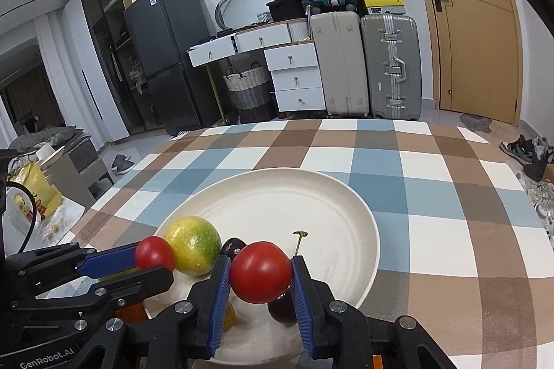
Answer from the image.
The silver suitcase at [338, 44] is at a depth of 1103 mm.
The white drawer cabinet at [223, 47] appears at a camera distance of 1373 mm.
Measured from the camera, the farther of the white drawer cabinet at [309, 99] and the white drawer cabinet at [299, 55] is the white drawer cabinet at [309, 99].
